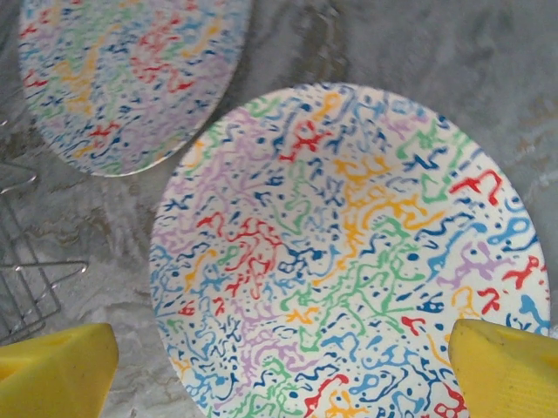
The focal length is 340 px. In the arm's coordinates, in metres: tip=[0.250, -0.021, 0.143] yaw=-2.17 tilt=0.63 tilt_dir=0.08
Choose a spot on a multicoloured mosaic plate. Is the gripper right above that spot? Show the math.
Multicoloured mosaic plate: at (334, 222)
Where the gripper would land: (368, 272)
Error right in the image ≈ -0.020 m
Error up in the image ≈ 0.031 m
Image right, in the arm's axes = (cos(yaw), sin(yaw)) = (cos(-2.17), sin(-2.17)) = (-0.564, -0.826)
Image up, in the arm's axes = (-sin(yaw), cos(yaw)) = (0.826, -0.564)
Move = error right × image right + error up × image up = -0.020 × (-0.564, -0.826) + 0.031 × (0.826, -0.564) = (0.037, -0.001) m
Goal = tip + move = (0.250, -0.021) + (0.037, -0.001) = (0.287, -0.022) m
Distance to move = √(0.037² + (-0.001)²) = 0.037 m
Lined up (within 0.02 m)? 0.037 ≥ 0.02, so no
